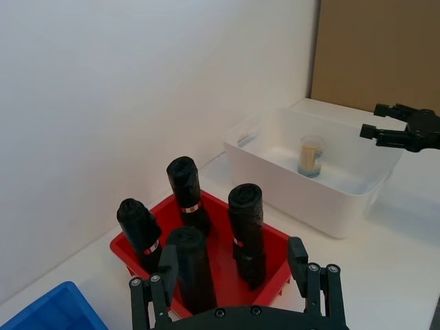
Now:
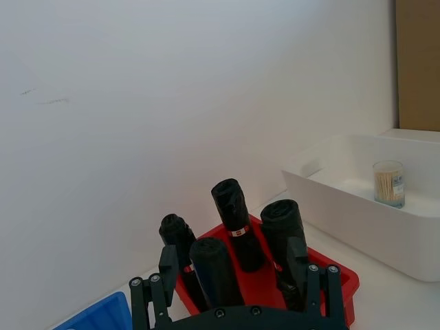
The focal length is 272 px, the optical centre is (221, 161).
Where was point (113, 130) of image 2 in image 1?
[37, 96]
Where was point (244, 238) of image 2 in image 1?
[197, 214]
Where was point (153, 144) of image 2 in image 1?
[89, 113]
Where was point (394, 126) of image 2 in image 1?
[306, 96]
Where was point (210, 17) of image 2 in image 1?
out of view
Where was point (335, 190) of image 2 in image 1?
[278, 167]
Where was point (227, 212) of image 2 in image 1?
[183, 191]
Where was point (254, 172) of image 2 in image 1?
[191, 140]
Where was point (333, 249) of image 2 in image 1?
[267, 214]
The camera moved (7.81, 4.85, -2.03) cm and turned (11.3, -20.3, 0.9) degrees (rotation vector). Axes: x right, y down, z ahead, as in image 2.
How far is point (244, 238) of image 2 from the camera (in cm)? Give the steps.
In image 1: (197, 214)
Lens distortion: small
Without the rotation = (197, 214) rotated by (-11.3, 20.3, -0.9) degrees = (299, 276)
Shift in x = 299 − 244 = 55 px
Pixels from centre = 299 − 221 = 78 px
Depth = (focal length × move right − pixels from centre × move ahead) ÷ shift = (272 × 7.81 − 78 × (-2.03)) ÷ 55 = (2124.32 − (-158.34)) ÷ 55 = 2282.66 ÷ 55 = 41.5 cm
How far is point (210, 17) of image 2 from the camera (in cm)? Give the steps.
In image 1: out of view, so can't triangulate
Depth ≈ 51.2 cm
